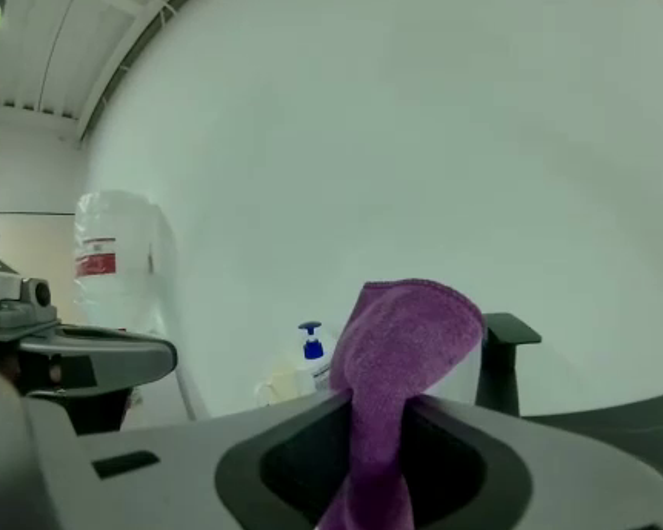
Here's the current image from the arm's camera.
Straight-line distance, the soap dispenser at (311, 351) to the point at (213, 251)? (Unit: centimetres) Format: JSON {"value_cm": 38.3}
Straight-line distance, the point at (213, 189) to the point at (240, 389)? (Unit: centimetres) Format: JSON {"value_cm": 51.7}
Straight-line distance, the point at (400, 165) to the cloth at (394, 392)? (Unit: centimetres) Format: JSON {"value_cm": 35.2}
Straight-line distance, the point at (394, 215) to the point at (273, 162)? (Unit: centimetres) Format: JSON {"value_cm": 29.0}
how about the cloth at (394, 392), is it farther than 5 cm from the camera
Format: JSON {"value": true}
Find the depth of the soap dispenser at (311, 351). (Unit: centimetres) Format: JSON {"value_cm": 36.2}
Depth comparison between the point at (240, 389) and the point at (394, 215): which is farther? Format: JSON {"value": "point at (240, 389)"}
